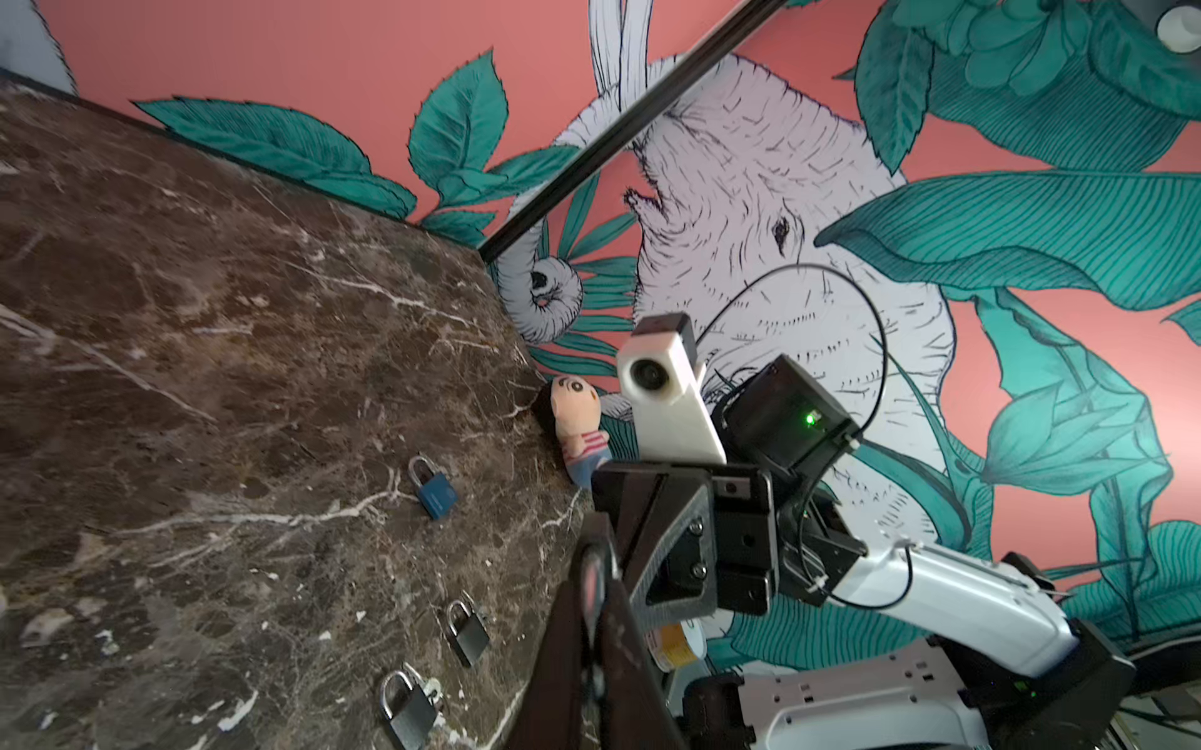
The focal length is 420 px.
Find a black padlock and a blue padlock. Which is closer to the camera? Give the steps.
Black padlock: at (410, 722), depth ≈ 30.9 cm
Blue padlock: at (435, 493), depth ≈ 43.1 cm
Depths: 30.9 < 43.1
Answer: black padlock
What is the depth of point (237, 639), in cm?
26.3
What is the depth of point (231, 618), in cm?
26.6
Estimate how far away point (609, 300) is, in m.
0.82
